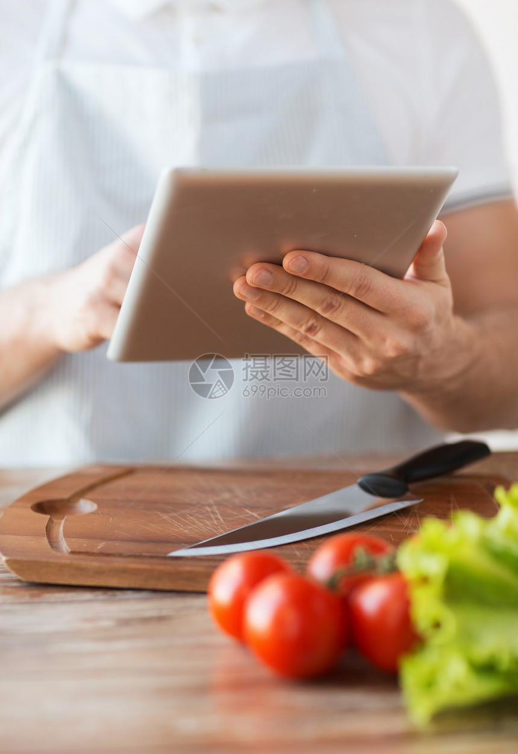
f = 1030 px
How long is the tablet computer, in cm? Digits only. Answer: 24.0
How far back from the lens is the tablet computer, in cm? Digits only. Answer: 67.4
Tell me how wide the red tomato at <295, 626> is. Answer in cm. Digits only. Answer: 4.8
